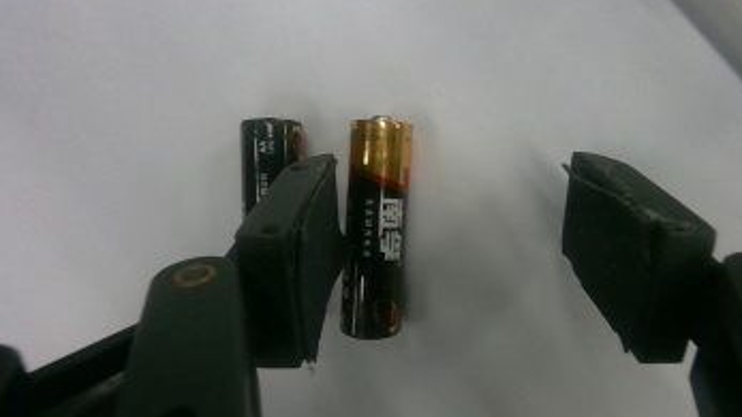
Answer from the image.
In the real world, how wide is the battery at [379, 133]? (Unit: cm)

1.3 cm.

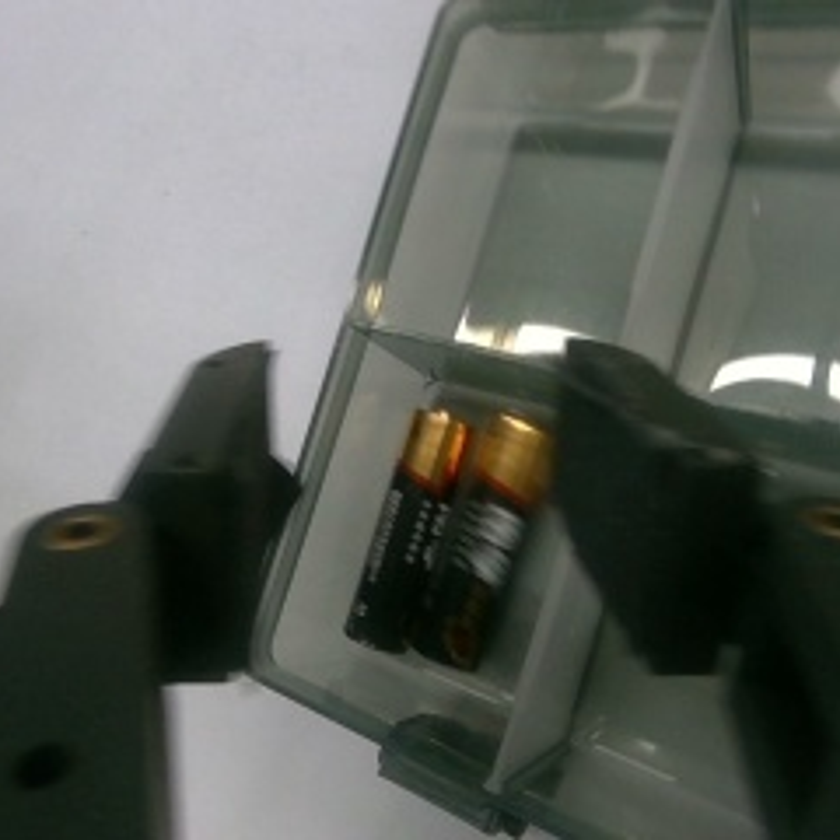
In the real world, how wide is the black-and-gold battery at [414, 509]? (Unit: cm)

1.2 cm.

